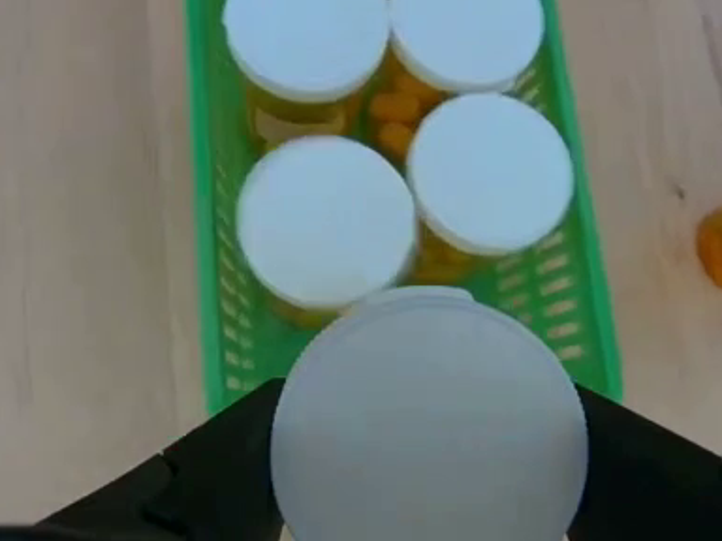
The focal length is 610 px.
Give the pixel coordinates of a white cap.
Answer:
[429,448]

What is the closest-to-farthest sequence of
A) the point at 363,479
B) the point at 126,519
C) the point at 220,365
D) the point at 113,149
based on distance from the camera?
1. the point at 126,519
2. the point at 363,479
3. the point at 220,365
4. the point at 113,149

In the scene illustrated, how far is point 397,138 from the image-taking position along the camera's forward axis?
178mm

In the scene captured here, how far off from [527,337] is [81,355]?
166mm

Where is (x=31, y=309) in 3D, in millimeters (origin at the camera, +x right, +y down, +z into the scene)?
(-113, 13, 203)

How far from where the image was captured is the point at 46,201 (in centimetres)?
21.3

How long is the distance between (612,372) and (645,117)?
0.462 ft

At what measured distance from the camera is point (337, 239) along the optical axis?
0.15 m

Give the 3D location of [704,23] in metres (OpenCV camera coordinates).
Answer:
(0.152, -0.109, 0.278)

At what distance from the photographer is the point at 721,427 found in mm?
233

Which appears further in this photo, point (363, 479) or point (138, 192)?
point (138, 192)

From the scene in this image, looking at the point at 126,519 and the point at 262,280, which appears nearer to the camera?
the point at 126,519

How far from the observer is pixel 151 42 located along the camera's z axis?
234 millimetres

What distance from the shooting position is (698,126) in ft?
0.87

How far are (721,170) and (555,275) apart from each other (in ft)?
0.42

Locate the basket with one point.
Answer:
(205, 237)

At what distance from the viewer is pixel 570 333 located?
0.18m

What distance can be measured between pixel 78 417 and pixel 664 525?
186 millimetres

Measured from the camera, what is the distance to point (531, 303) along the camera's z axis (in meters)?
0.19
